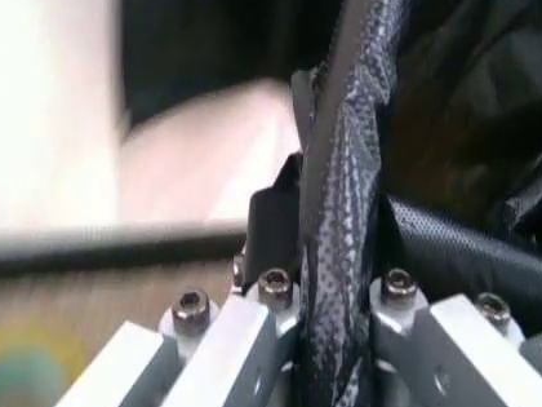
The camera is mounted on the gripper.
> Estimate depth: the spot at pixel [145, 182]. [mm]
508 mm
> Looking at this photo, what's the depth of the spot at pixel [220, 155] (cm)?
52.4 cm
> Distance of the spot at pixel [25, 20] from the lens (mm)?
356 mm
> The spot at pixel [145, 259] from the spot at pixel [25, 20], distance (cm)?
26.7 cm
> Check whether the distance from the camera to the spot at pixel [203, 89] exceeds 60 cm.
nope
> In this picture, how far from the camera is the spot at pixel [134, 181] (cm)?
50.3 cm
